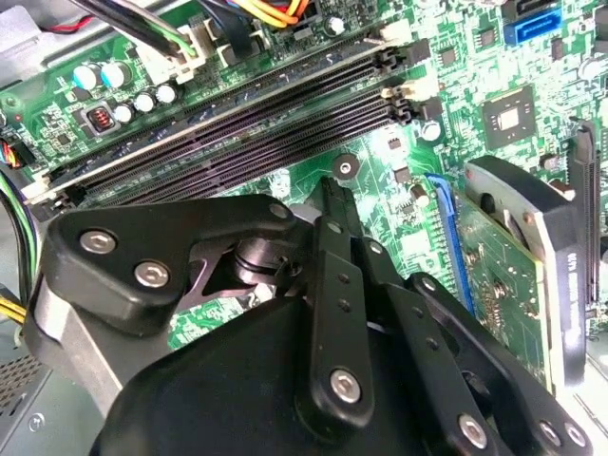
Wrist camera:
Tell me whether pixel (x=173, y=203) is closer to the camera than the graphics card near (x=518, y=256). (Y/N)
Y.
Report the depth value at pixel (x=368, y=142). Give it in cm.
15.8
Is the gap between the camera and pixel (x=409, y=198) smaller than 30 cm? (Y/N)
Y.
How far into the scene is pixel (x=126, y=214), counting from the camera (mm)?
82
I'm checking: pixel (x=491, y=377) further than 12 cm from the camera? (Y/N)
N.
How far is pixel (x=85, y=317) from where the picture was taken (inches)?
2.7
